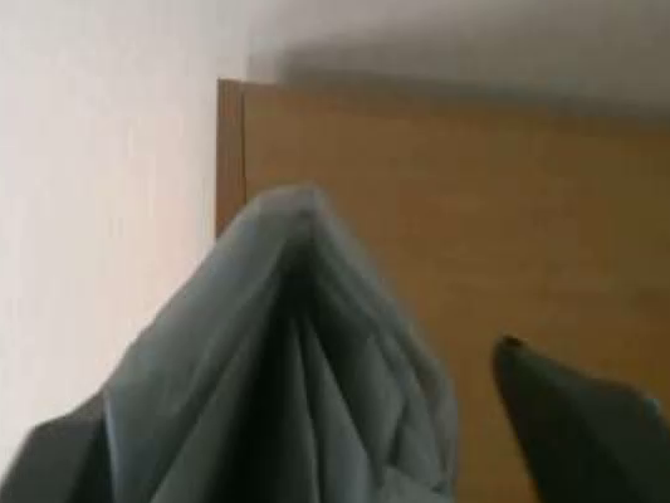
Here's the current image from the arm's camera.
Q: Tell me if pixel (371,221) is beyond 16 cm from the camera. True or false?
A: true
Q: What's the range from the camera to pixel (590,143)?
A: 35.1 cm
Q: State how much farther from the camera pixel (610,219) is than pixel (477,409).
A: 9.2 cm
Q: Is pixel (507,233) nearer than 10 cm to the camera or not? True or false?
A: false
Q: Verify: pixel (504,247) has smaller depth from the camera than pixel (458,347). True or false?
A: false
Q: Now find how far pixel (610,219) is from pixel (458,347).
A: 12.0 cm
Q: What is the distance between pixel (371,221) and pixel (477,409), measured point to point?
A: 8.3 cm
